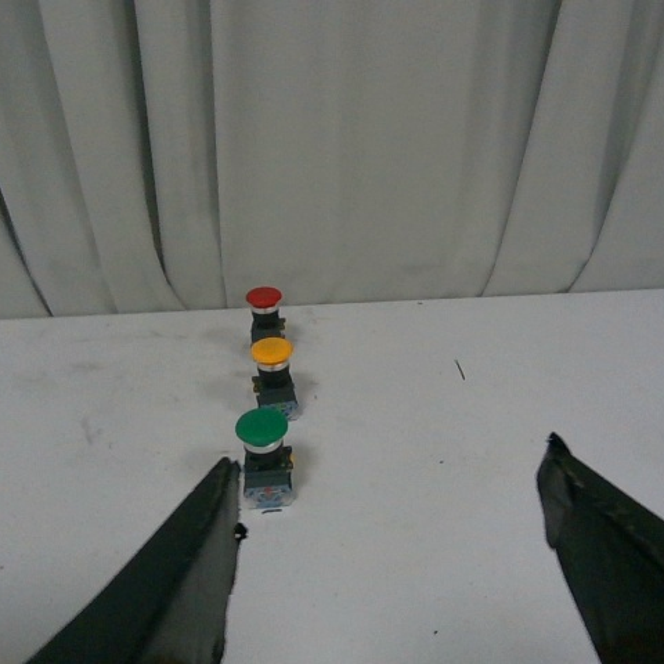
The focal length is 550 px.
1. Give your best guess for how wide the green button near (262, 428) is. Use cm. Number only.
3.7
2. Work out which of the green button near (262, 428) and the red button near (266, 296) is closer to the camera.
green button
3. The yellow cap near (271, 352) and the red button near (266, 296): distance? Use cm. Number only.
11.3
